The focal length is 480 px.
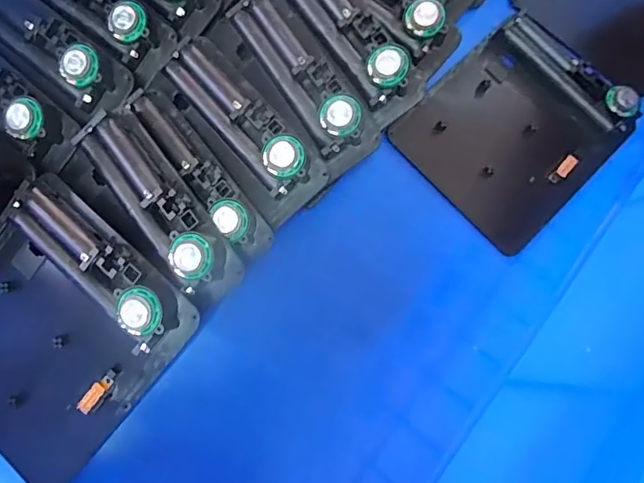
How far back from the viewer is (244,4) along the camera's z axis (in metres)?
0.261

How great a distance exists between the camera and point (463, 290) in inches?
12.24

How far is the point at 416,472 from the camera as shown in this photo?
278 mm

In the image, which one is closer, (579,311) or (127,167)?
(127,167)

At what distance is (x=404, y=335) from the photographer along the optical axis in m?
0.299

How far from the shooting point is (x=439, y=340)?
302 millimetres

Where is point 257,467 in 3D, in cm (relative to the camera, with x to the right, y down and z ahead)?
(-3.7, 12.6, 26.5)

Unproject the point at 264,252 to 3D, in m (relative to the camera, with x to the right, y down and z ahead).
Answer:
(-0.035, 0.006, 0.287)

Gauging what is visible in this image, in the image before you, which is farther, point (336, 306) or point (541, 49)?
point (541, 49)

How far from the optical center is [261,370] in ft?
0.911

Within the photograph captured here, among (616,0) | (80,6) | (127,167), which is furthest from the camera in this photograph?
(616,0)

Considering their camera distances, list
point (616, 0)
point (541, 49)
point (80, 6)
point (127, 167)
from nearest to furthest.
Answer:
point (127, 167) < point (80, 6) < point (541, 49) < point (616, 0)

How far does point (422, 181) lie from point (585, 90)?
12.0 centimetres

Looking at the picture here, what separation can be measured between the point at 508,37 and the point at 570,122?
6.8cm

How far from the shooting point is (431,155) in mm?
326

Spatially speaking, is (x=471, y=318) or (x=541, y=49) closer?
(x=471, y=318)

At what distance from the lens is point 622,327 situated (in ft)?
0.812

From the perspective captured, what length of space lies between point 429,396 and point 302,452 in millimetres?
80

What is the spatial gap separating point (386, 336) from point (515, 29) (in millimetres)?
217

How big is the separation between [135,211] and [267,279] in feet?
0.309

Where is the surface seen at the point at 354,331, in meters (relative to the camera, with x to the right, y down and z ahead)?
(0.017, 0.054, 0.294)

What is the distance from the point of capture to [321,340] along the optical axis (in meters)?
0.289

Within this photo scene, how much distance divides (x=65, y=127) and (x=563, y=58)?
1.018 ft
